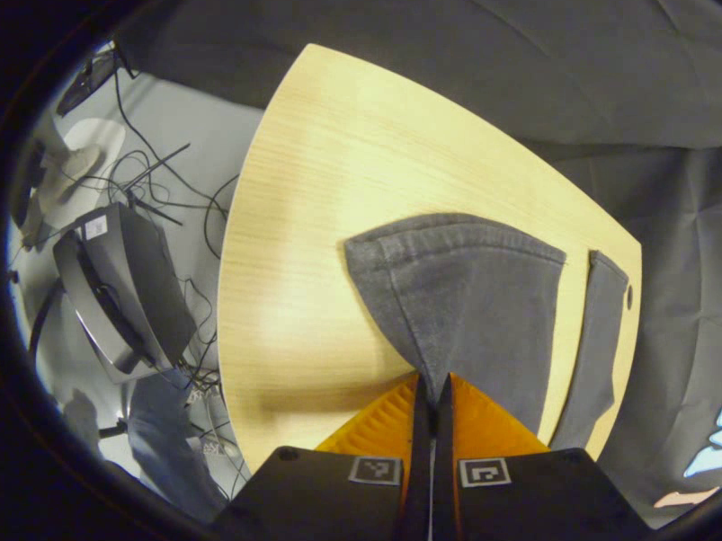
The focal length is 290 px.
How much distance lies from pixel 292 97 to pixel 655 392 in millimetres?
1219

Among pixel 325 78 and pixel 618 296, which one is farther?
pixel 618 296

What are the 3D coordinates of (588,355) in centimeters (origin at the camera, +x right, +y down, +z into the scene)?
(33.8, 16.1, 32.4)

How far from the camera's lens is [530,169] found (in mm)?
253

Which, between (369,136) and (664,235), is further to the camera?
(664,235)

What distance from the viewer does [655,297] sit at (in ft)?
1.924

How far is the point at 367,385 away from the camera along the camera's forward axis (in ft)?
0.587

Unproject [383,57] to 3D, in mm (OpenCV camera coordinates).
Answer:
(14, -701, 624)

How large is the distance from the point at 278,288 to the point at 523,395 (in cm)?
25.9

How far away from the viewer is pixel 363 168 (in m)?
0.174

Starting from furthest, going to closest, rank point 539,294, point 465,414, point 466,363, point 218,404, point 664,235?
point 218,404 > point 664,235 > point 539,294 > point 466,363 > point 465,414

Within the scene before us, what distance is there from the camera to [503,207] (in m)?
0.231

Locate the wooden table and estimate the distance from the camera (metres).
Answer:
(328,190), 0.166 metres

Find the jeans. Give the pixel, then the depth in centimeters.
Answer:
(473,306), 21.2 centimeters

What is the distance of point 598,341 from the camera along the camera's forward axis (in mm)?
342

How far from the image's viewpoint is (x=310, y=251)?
0.164 m

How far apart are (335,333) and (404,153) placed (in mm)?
145

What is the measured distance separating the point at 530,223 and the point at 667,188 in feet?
3.397

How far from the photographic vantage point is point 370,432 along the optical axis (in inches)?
3.75
